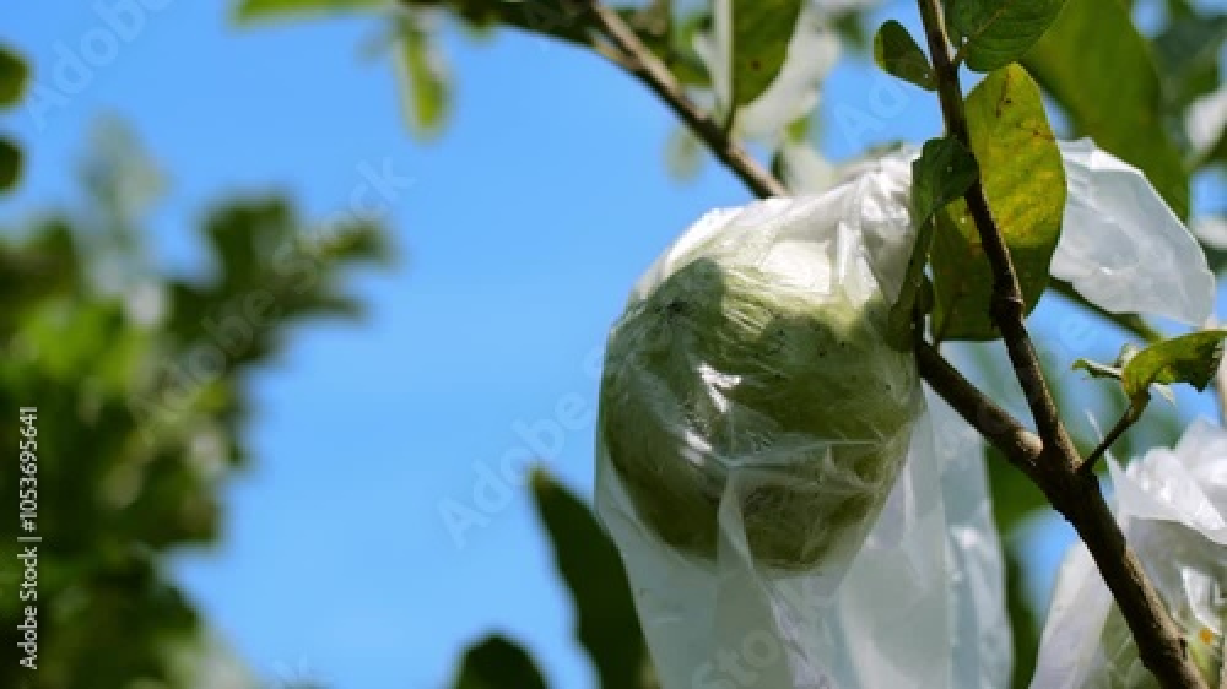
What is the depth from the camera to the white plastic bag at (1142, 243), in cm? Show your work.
Edge pixels: (1058, 141), (1204, 324)
True span across the line of sight ≈ 6.5 cm
Span in pixels = √((1204 − 1058)² + (324 − 141)²) = 234 px
Focal length ≈ 3630 px
Distance = focal length × true span / span in pixels = 3630 × 6.5 / 234 = 100.8 cm
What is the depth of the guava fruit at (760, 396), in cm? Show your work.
Edge pixels: (600, 404), (919, 404)
True span across the line of sight ≈ 8.3 cm
Span in pixels = 919 − 600 = 319 px
Distance = focal length × true span / span in pixels = 3630 × 8.3 / 319 = 94.4 cm
